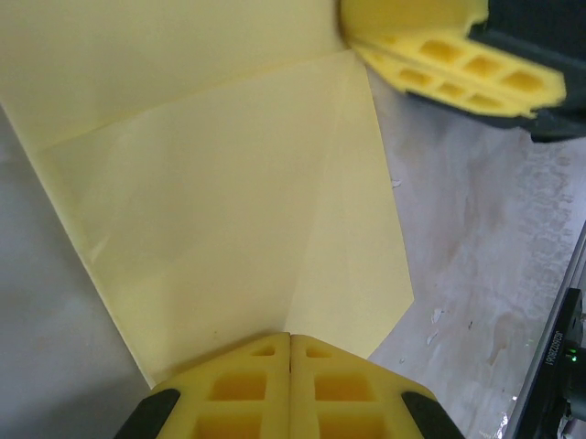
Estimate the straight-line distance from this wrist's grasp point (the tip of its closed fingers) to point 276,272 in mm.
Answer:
22

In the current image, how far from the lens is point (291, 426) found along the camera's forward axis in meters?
0.055

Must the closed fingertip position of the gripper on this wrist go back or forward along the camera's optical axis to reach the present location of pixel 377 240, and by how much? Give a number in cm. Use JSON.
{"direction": "forward", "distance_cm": 3.1}

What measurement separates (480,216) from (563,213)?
0.219 m

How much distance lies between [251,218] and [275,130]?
0.023 meters

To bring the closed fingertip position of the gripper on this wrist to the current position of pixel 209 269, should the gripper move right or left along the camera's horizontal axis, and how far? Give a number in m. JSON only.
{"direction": "left", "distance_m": 0.018}

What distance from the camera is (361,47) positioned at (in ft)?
0.346

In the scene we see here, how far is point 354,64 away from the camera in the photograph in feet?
0.368

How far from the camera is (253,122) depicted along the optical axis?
0.087 metres

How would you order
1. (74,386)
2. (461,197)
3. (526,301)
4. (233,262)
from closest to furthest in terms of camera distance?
(74,386), (233,262), (461,197), (526,301)

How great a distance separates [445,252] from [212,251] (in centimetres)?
12.2

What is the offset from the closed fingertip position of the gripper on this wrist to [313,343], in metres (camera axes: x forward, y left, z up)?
(-0.009, -0.005, 0.006)

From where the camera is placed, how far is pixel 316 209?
0.341 feet

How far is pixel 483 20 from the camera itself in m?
0.080

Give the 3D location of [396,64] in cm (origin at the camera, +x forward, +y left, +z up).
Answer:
(10.8, -3.3, 4.8)

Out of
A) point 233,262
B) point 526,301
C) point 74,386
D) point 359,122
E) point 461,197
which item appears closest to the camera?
point 74,386

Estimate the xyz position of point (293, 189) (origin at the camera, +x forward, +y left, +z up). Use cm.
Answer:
(9.7, -0.2, 0.9)

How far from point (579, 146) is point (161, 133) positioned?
45.3 cm

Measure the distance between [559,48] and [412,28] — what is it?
0.105 ft

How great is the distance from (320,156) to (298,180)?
0.43 inches

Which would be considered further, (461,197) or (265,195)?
(461,197)

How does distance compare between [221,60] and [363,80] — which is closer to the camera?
[221,60]

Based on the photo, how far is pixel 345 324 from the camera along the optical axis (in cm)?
11.6

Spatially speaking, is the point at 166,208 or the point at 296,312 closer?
the point at 166,208

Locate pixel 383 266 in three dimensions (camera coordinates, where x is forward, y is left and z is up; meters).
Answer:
(0.129, -0.034, -0.016)

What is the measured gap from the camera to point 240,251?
0.086 metres

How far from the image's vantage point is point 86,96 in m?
0.062
